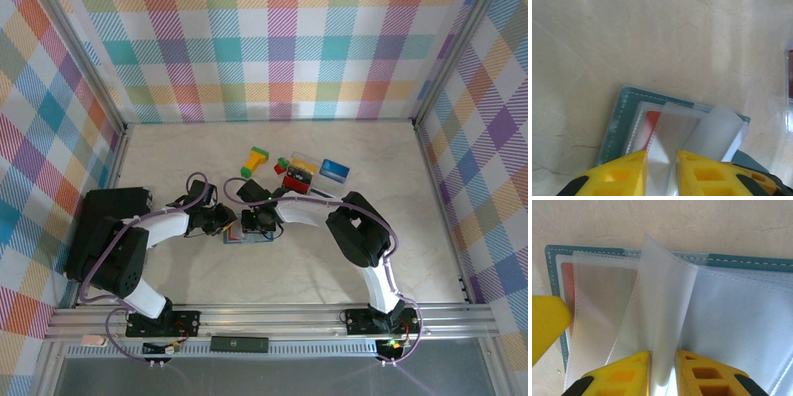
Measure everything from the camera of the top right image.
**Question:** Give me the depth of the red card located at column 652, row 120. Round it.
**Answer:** 10 cm.

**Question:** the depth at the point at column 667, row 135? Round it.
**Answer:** 11 cm.

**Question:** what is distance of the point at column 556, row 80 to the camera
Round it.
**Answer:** 7 cm.

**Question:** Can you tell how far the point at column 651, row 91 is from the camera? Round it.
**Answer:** 10 cm.

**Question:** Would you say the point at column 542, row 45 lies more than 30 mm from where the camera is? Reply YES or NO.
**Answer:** YES.

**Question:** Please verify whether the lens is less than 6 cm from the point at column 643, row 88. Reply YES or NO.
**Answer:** NO.

